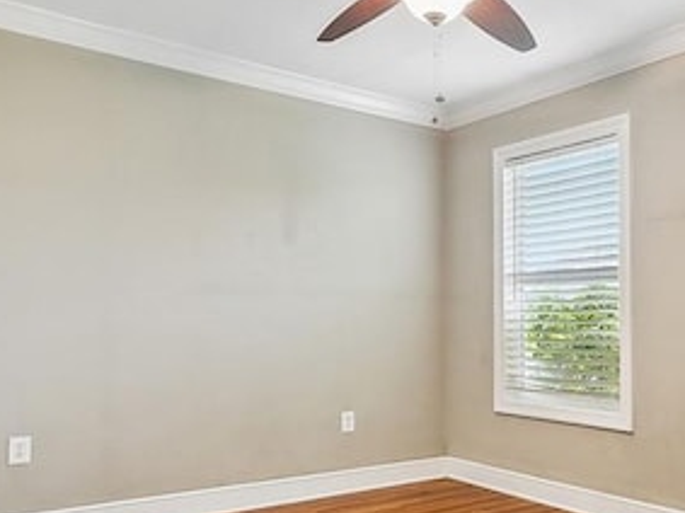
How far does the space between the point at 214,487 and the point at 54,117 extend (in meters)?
2.00

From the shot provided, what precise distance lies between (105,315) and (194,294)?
1.46 feet

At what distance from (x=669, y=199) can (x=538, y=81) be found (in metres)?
1.18

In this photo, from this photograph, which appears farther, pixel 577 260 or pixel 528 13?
pixel 577 260

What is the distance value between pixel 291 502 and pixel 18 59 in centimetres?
258

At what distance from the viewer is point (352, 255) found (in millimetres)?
4555

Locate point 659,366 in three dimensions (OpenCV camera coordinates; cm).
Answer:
(158, 54, 325)

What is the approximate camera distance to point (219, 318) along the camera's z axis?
412 centimetres

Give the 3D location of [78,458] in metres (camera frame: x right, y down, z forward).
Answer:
(-1.23, 1.00, 3.72)

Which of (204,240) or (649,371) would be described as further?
(204,240)

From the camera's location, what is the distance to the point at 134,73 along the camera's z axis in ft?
13.3

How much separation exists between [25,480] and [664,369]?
3078mm

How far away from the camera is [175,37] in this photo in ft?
13.0

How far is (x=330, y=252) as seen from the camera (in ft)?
14.7

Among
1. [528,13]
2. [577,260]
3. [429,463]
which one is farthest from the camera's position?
[429,463]

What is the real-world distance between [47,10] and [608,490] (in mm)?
3562

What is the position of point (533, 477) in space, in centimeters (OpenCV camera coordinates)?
(113, 132, 397)

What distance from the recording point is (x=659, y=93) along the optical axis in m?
3.38

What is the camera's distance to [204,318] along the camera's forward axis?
408cm

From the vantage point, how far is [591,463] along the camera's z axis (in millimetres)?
3587

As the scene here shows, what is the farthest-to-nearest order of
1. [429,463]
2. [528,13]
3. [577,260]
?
1. [429,463]
2. [577,260]
3. [528,13]

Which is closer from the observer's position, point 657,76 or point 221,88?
point 657,76

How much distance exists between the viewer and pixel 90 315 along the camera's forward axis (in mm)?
3833
